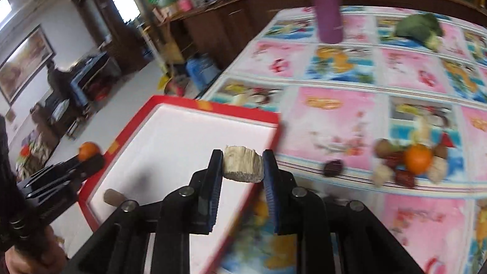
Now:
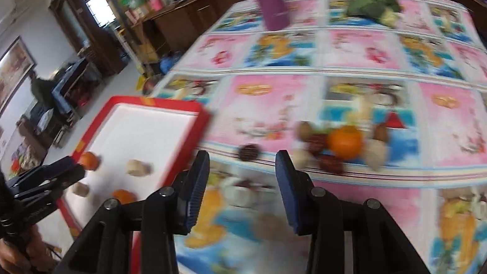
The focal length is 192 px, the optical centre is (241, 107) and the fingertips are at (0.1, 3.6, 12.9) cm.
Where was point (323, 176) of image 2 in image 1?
[398, 190]
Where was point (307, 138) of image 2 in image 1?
[386, 155]
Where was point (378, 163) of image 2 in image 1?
[440, 177]
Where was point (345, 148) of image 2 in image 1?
[419, 164]
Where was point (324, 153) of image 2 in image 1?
[400, 169]
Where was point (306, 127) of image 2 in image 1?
[385, 144]
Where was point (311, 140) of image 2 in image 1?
[391, 157]
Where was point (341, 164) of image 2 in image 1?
[413, 178]
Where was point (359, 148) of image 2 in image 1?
[427, 164]
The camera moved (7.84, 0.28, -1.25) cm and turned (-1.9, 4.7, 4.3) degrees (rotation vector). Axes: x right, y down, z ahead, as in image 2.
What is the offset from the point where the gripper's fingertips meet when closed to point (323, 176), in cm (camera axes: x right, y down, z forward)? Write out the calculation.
Match in image 1: (398, 190)
Lens distortion: too large to triangulate
Estimated depth ~ 16.2 cm
Right of the camera ~ 7.8 cm
Down from the camera ~ 6.6 cm
From the fingertips = (right, down, depth) - fingertips = (7.8, 6.6, 16.2) - (0.1, 3.6, 12.9) = (7.7, 3.0, 3.3) cm
Between the fingers? no
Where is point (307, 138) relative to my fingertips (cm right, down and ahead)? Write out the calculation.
Match in image 1: (386, 155)
Lens distortion: too large to triangulate
Estimated depth ~ 18.4 cm
Right of the camera ~ 6.6 cm
Down from the camera ~ 3.1 cm
From the fingertips = (right, down, depth) - fingertips = (6.6, 3.1, 18.4) - (0.1, 3.6, 12.9) = (6.5, -0.5, 5.5) cm
Between the fingers? no
